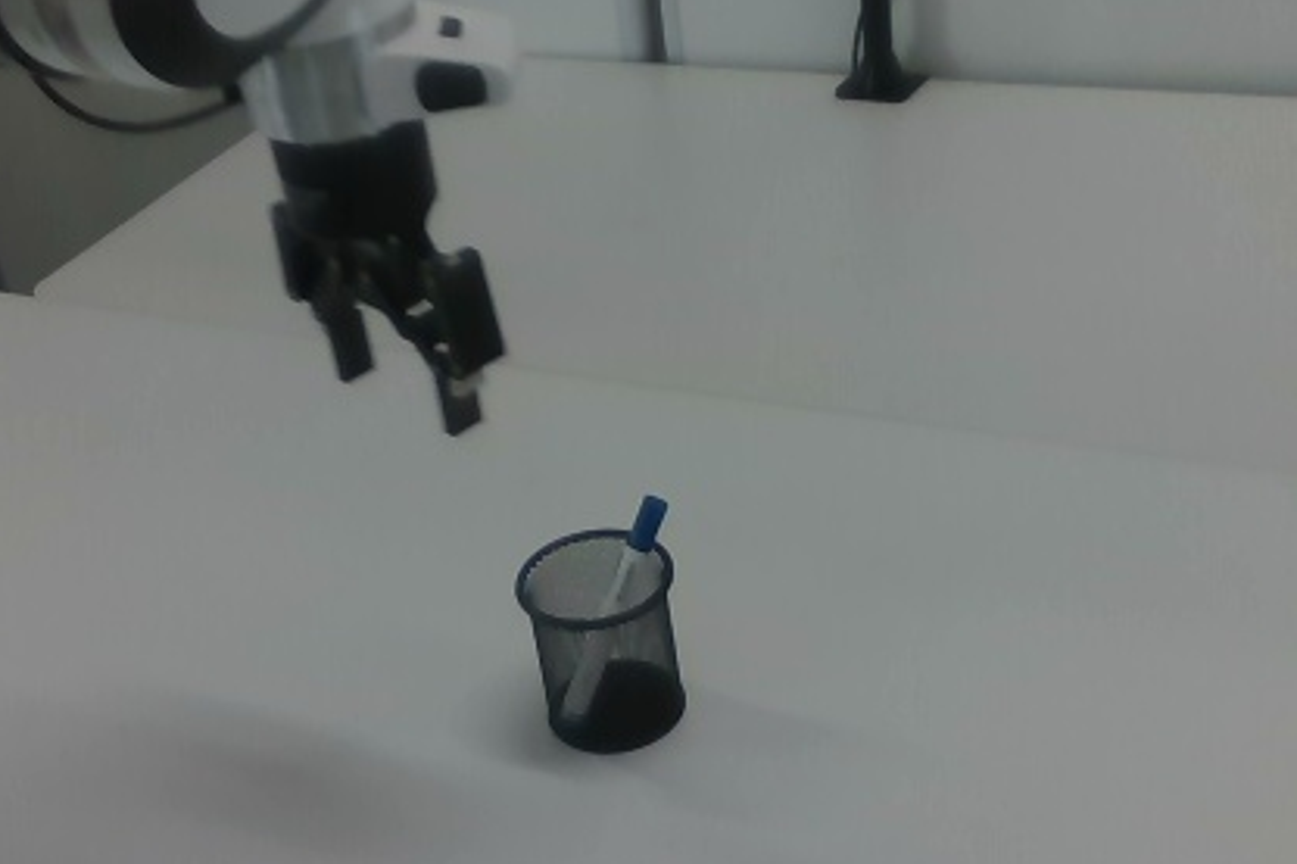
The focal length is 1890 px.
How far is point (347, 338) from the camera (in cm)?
101.0
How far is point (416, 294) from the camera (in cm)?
93.6
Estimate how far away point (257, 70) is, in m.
0.854
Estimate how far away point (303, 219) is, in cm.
90.5
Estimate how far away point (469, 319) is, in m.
0.909
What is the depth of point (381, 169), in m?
0.887
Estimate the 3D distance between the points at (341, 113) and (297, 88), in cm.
2.2
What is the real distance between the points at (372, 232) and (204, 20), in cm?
16.8
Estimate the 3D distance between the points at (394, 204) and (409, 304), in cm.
5.8
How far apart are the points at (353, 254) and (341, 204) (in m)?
0.052
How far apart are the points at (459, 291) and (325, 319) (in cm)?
12.5
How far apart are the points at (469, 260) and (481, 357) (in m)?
0.049
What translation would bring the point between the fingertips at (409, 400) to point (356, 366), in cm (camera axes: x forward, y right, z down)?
2.4, -3.1, -2.0
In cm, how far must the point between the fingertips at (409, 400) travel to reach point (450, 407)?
5.3
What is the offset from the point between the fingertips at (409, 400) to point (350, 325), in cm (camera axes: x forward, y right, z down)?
1.2, -3.3, -4.0
